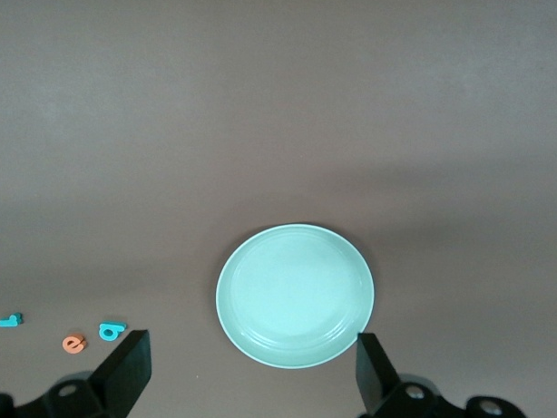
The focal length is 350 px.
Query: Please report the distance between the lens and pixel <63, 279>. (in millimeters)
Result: 446mm.
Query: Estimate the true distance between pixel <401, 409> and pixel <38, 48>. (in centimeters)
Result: 47.4cm.
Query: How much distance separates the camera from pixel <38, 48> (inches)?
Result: 15.1in.
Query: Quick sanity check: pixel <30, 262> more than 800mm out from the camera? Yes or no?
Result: No.
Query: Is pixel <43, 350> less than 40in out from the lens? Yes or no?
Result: Yes.
